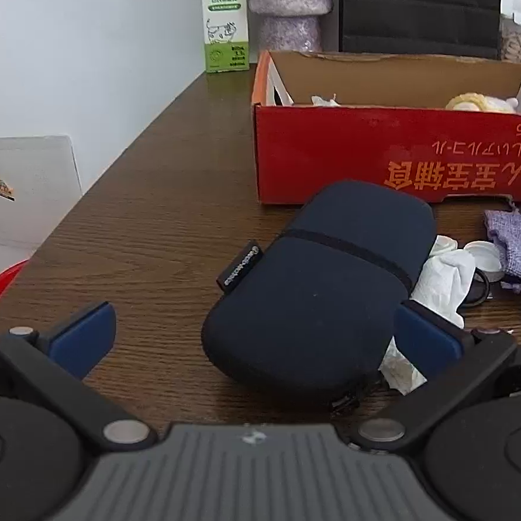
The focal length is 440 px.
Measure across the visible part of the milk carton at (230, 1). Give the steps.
True span ≈ 6.9 cm
Opposite edges: (202, 3), (246, 1)
Span in pixels = √((246 - 202)² + (3 - 1)²) = 44 px
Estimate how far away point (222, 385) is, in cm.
18.1
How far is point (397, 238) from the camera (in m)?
0.203
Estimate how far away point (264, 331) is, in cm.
15.8
